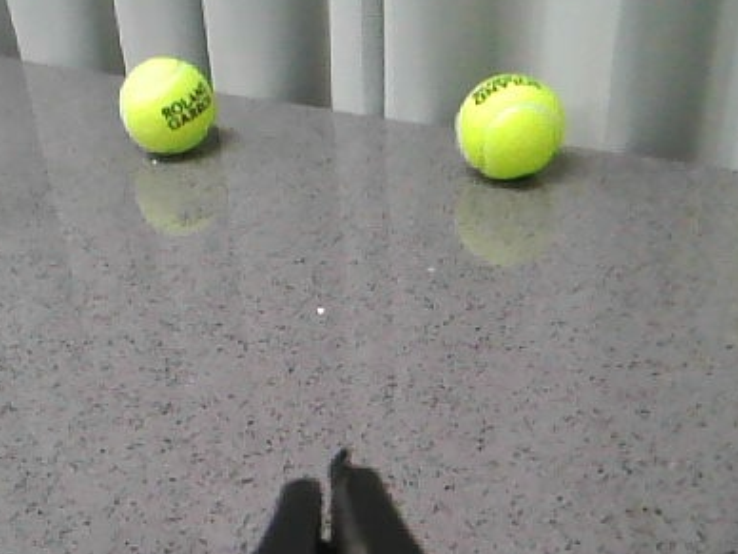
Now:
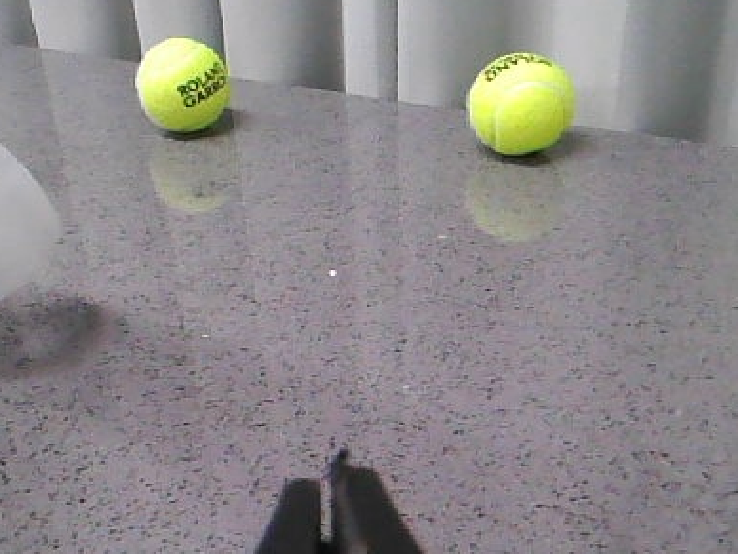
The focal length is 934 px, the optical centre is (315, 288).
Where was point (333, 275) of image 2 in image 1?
[322, 312]
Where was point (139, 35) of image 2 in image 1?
[123, 50]
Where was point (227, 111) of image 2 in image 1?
[212, 130]
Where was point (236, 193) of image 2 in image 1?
[222, 221]
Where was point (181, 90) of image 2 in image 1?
[165, 112]
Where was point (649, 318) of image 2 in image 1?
[641, 359]
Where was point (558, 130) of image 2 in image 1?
[547, 154]
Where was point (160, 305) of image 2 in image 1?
[145, 347]
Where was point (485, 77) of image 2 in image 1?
[475, 100]
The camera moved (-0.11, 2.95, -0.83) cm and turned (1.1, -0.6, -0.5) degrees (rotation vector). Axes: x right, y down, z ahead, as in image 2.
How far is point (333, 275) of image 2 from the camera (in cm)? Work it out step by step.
In image 1: (322, 312)
Lens distortion: small
Without the rotation = (322, 312) rotated by (-1.1, 0.6, 0.5) degrees = (332, 330)
Disparity in y = 330 − 275 = 55 px
Pixels from centre = 330 − 288 = 42 px
Depth = (focal length × move down − pixels from centre × move ahead) / disparity = (934 × 2.95 − 42 × (-0.83)) / 55 = (2755.3 − (-34.86)) / 55 = 2790.16 / 55 = 50.7 cm
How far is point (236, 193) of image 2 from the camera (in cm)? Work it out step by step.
In image 1: (222, 221)
Lens distortion: small
Without the rotation = (222, 221) rotated by (-1.1, 0.6, 0.5) degrees = (232, 238)
Disparity in y = 238 − 193 = 45 px
Pixels from centre = 238 − 288 = -50 px
Depth = (focal length × move down − pixels from centre × move ahead) / disparity = (934 × 2.95 − (-50) × (-0.83)) / 45 = (2755.3 − 41.5) / 45 = 2713.8 / 45 = 60.3 cm
